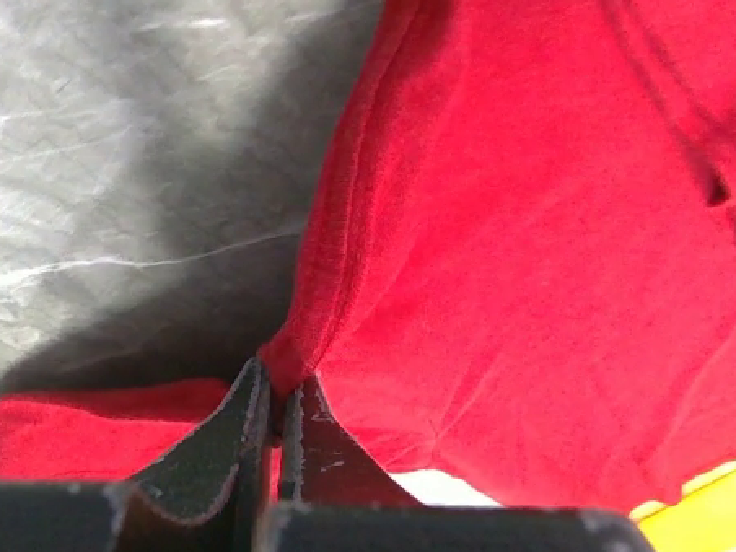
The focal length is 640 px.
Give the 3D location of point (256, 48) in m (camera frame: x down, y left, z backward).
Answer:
(-0.052, 0.025, -0.144)

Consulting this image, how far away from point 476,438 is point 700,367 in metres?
0.141

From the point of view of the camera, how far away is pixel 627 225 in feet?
0.830

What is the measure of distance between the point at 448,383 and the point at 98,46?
209mm

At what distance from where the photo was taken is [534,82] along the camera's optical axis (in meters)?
0.184

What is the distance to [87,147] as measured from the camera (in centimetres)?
14.6

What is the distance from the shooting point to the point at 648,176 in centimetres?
23.3

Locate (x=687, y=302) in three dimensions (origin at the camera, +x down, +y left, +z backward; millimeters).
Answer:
(13, -152, -316)

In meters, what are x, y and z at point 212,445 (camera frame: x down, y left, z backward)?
(0.025, 0.023, -0.090)

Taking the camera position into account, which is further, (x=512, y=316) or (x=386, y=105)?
(x=512, y=316)

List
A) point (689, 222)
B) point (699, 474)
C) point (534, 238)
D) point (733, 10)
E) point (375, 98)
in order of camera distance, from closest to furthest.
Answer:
point (375, 98)
point (733, 10)
point (534, 238)
point (689, 222)
point (699, 474)

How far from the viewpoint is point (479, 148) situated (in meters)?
0.196

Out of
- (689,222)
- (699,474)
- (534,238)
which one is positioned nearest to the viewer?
(534,238)

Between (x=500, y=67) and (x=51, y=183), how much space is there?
0.120 m

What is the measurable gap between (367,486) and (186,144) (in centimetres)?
10.7

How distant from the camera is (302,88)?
0.514 ft

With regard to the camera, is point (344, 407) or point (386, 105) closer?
point (386, 105)

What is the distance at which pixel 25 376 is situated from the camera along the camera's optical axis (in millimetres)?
195

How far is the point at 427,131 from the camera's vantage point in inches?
7.00

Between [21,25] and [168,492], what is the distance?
0.331 feet

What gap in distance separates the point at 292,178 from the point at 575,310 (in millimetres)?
164

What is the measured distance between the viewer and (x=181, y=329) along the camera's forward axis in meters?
0.205

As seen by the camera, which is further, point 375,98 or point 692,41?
point 692,41
